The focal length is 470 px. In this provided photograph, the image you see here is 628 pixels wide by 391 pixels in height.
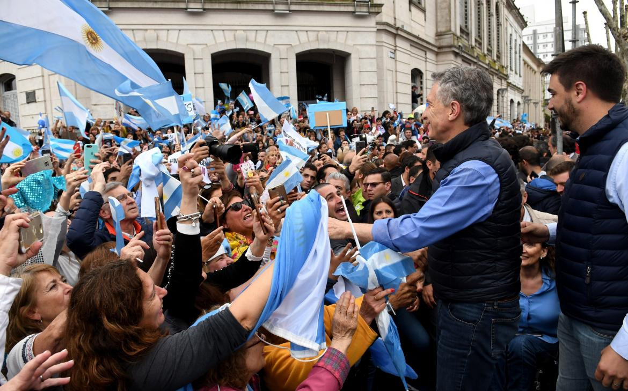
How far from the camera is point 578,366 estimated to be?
238cm

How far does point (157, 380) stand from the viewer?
171cm

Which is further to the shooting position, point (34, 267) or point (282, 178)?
point (282, 178)

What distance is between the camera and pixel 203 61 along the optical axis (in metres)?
19.0

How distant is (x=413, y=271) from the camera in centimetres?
275

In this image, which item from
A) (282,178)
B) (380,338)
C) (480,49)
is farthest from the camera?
(480,49)

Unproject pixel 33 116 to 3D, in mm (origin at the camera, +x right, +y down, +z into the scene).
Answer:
(-11432, -3210, 19078)

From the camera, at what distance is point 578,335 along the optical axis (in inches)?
90.2

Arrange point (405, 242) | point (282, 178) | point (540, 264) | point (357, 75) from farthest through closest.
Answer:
point (357, 75) > point (282, 178) > point (540, 264) > point (405, 242)

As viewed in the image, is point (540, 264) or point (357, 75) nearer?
point (540, 264)

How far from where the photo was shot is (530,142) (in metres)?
8.56

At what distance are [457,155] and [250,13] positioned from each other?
1885cm

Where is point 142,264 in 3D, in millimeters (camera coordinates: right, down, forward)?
(-1160, 468, 3172)

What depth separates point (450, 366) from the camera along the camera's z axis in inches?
97.4

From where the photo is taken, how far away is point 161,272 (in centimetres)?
274

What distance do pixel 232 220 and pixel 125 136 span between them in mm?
9915

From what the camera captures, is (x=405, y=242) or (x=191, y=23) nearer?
(x=405, y=242)

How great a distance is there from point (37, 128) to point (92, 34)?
54.2 feet

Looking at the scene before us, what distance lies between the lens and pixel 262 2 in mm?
19375

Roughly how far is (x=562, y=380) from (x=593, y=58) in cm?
164

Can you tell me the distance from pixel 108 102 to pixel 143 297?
17968 millimetres

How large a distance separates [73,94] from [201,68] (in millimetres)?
4840

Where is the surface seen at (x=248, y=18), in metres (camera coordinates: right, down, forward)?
(-2.71, -7.35, 19.47)
